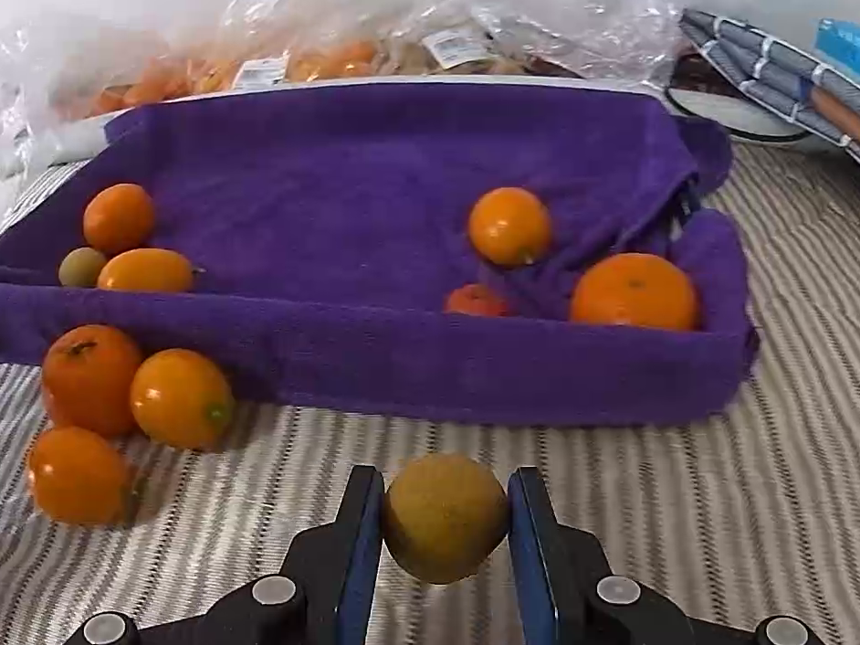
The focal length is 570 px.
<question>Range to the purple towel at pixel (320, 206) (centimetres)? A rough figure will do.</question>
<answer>approximately 28 cm</answer>
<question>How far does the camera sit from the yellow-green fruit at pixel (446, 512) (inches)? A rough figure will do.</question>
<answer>approximately 4 in</answer>
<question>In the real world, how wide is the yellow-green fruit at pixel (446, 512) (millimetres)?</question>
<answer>approximately 24 mm</answer>
